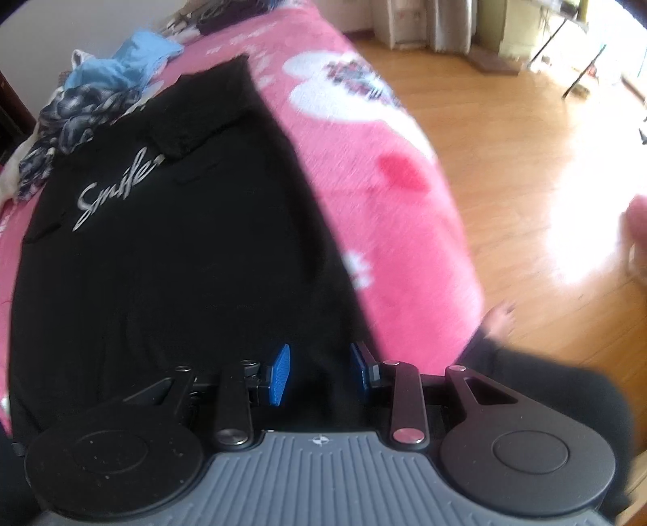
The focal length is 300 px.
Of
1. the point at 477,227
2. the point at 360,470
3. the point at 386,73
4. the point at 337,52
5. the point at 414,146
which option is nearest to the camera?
the point at 360,470

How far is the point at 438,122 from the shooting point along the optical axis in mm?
929

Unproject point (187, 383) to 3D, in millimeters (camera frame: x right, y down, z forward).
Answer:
(-38, 29, 76)

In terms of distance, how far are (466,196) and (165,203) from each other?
786 mm

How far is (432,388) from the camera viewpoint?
0.275ft

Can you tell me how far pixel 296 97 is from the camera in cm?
29.5

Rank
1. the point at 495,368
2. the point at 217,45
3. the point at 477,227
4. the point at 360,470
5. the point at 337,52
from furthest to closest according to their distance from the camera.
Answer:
the point at 477,227 → the point at 217,45 → the point at 337,52 → the point at 495,368 → the point at 360,470

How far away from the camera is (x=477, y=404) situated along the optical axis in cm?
6.4

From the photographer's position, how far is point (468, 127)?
35.53 inches

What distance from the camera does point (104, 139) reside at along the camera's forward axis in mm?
375

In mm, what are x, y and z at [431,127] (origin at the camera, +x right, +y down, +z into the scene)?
(386, -534, 920)

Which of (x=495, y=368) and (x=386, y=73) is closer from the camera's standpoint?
(x=495, y=368)

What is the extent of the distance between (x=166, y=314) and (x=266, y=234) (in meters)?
0.10

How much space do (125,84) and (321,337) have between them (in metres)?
0.60

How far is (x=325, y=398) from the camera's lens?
6.40 inches

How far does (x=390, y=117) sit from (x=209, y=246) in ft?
0.72

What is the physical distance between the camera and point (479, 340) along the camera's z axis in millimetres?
194

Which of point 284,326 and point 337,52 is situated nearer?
point 284,326

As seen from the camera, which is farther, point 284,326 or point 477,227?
point 477,227

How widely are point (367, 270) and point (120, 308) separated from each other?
0.20 m

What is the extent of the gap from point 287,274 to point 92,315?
0.19 metres

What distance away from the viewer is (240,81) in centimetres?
32.3

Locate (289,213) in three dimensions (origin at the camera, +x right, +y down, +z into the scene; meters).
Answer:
(-0.023, -0.048, 0.216)
